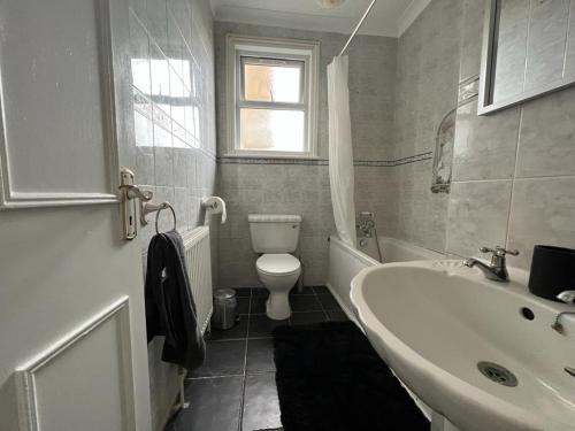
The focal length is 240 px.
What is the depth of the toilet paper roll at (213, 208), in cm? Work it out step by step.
Endpoints: (205, 196), (205, 223)
Real size ~ 17.4 cm
Size in the image = 223 - 196 = 27 px
Distance from the camera = focal length * real size / size in the image = 240 * 17.4 / 27 = 154.7 cm
